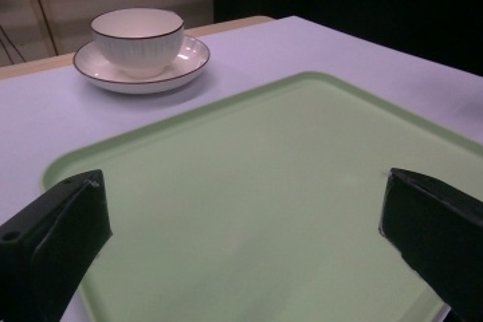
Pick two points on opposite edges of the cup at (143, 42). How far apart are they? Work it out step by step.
True size ≈ 10.3 cm
Endpoints: (95, 42), (181, 42)
Apparent size = 181 - 95 = 86 px
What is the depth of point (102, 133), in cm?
31.4
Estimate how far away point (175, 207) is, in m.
0.238
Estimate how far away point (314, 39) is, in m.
0.548
